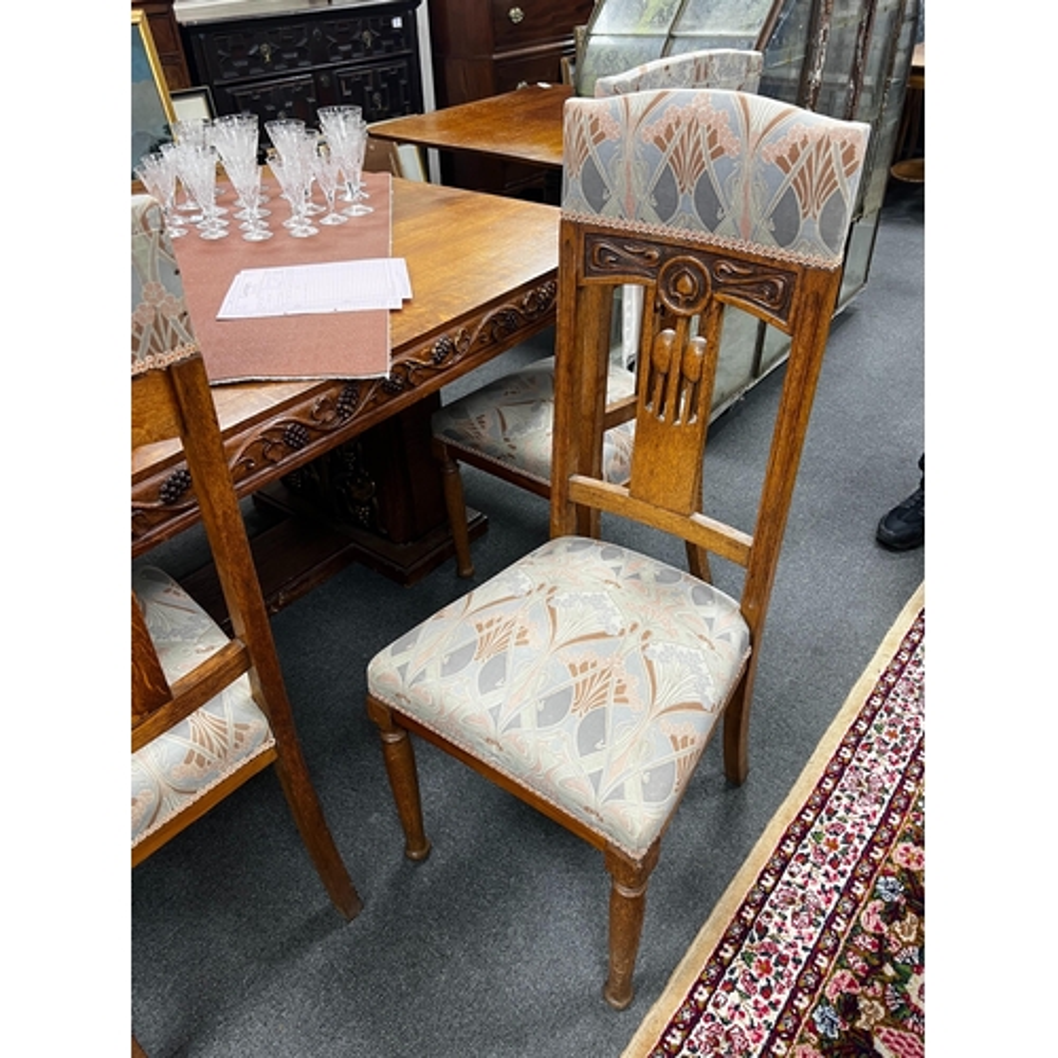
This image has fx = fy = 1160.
- Measure the champagne flute at <329, 183> for me, longest side. Reply in plain English.
- Judging from the image, the champagne flute at <329, 183> is about 0.5 feet long.
- The champagne flute at <329, 183> is how far from the camera? Reply in plain English.
- The champagne flute at <329, 183> is at a depth of 7.0 feet.
- Can I get the width of the upholstered seat cushion at <576, 678>? Reply in plain English.
- In reality, the upholstered seat cushion at <576, 678> is 1.6 feet wide.
- What is the depth value of the upholstered seat cushion at <576, 678>? Reply in plain English.
- Looking through the camera, the upholstered seat cushion at <576, 678> is about 5.1 feet away.
